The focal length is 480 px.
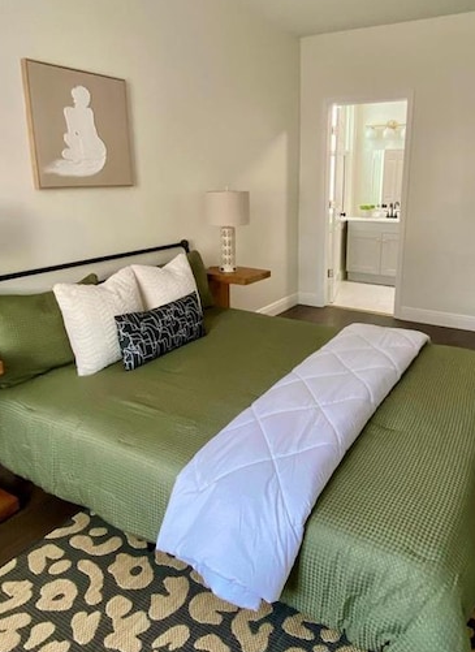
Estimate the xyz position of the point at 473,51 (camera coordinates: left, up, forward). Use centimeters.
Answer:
(-201, 235, 375)

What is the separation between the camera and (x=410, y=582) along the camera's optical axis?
1.32m

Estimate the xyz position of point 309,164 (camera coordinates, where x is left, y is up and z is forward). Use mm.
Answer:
(-769, 1734, 4926)

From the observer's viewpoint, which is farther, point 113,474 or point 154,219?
point 154,219

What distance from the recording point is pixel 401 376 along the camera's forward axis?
2.22 metres

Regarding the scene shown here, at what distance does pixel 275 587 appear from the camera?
58.3 inches

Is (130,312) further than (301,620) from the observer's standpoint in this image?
Yes

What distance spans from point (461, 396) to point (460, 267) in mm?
2709

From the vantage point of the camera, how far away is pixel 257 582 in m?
1.50

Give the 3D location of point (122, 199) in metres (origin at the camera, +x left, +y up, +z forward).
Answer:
(0.73, 0.83, 3.10)

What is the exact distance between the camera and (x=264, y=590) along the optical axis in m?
1.49

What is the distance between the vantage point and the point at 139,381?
235cm

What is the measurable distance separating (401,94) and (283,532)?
4.09m

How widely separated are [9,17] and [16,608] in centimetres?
254

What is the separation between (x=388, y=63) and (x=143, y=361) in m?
3.62

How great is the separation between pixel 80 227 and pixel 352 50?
3.24m

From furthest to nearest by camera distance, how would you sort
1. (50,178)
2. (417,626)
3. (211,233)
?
(211,233)
(50,178)
(417,626)

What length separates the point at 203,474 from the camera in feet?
5.43

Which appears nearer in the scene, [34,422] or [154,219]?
[34,422]

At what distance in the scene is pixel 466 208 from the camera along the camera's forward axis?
4164 mm

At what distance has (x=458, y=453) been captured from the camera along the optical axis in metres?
1.70

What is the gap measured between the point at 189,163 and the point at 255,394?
2098mm

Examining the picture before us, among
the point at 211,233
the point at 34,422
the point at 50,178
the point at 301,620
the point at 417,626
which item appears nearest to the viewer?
the point at 417,626
